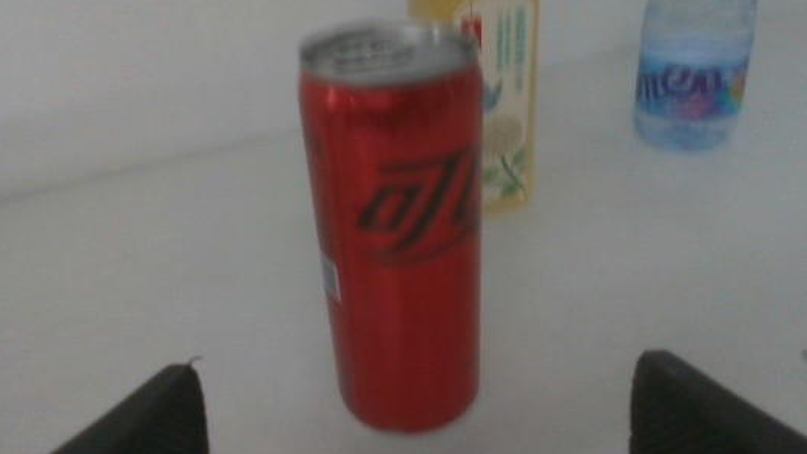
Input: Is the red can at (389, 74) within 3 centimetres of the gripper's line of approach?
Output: no
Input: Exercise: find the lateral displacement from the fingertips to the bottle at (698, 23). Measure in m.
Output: right 0.173 metres
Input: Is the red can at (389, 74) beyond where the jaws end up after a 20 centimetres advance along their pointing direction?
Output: no
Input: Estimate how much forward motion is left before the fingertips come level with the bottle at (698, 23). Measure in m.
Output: 0.322 metres
